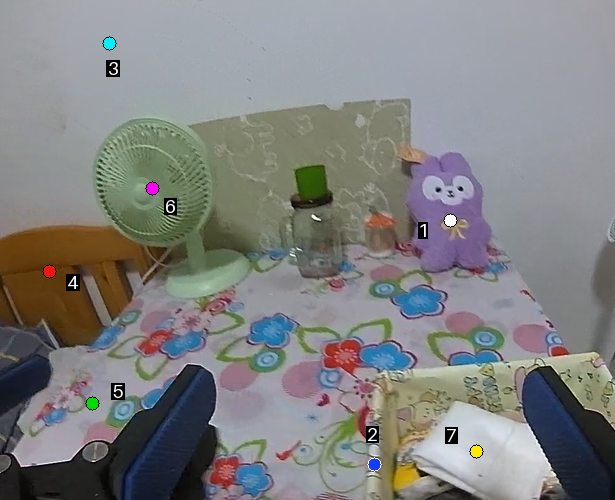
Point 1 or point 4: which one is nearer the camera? Point 1
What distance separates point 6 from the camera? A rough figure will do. 55 centimetres
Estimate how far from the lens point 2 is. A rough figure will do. 21 centimetres
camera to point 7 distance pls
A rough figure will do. 21 centimetres
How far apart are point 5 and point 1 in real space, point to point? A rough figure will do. 62 centimetres
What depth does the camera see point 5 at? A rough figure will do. 44 centimetres
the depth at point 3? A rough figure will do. 68 centimetres
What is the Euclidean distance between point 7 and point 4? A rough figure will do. 109 centimetres
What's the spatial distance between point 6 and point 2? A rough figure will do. 49 centimetres
